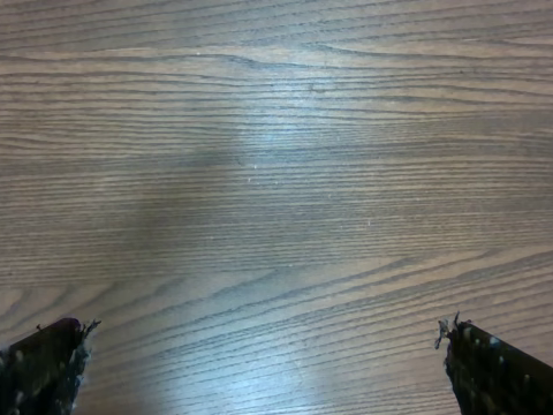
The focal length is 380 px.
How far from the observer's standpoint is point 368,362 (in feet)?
1.019

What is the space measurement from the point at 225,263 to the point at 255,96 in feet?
0.412

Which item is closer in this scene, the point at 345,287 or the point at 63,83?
the point at 63,83

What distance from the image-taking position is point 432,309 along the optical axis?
1.020 feet

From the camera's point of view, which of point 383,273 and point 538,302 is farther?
point 538,302

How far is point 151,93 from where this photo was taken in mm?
260

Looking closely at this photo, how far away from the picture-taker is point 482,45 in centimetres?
28.3

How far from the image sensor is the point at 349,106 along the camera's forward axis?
27.8cm

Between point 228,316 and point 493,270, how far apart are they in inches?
8.71

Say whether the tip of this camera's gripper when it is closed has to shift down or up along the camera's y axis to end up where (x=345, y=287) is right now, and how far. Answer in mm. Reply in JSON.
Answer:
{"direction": "down", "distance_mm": 30}

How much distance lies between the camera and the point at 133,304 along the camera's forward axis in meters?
0.281

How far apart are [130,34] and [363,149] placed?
18.4 centimetres

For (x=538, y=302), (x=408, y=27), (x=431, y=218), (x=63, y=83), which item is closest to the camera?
(x=63, y=83)

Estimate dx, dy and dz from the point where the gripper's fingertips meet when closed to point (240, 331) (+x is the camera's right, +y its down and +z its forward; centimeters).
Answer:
(-2.6, 6.4, 19.9)

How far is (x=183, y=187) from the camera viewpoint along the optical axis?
0.893 ft

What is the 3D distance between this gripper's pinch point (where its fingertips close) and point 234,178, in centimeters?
19.1

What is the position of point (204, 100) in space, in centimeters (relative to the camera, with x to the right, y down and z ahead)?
(-5.1, -7.6, 26.5)

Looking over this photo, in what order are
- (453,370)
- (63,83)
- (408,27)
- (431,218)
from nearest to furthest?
(453,370), (63,83), (408,27), (431,218)

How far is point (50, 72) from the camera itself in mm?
250

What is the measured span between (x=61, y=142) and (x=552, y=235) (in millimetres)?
391

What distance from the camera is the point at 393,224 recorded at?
295 mm

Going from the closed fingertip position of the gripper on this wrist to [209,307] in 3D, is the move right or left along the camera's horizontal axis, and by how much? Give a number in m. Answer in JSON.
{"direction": "left", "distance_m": 0.049}

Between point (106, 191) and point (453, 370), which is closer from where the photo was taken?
point (453, 370)

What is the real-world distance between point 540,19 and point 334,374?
32.0cm

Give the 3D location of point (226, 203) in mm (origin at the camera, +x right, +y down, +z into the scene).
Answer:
(-37, -3, 278)

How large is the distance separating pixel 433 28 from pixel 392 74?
45 mm

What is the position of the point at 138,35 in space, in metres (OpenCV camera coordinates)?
(-0.094, -0.118, 0.254)
